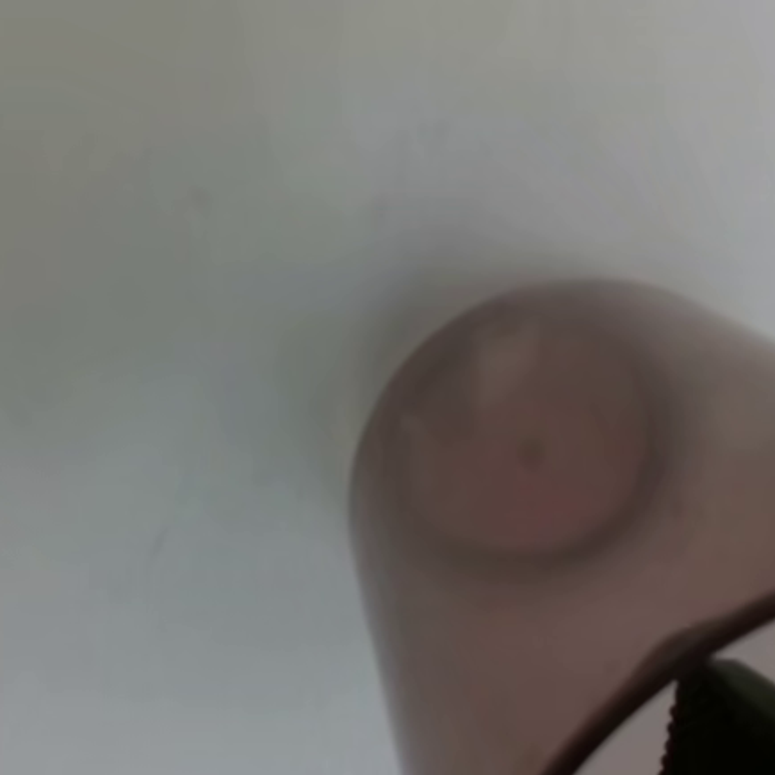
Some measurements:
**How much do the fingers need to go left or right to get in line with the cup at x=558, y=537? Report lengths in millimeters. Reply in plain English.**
Relative to the jaws, the side-to-side position of the cup at x=558, y=537 is 39mm right.

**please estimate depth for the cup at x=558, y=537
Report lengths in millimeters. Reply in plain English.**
In this image, the depth of the cup at x=558, y=537 is roughly 175mm.

